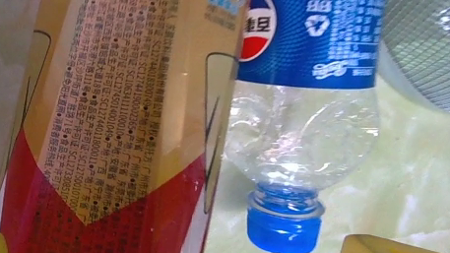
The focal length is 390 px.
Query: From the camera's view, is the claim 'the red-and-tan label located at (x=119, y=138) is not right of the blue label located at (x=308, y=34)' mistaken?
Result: no
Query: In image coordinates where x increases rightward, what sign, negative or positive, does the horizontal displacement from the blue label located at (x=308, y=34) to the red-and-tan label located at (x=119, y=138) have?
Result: negative
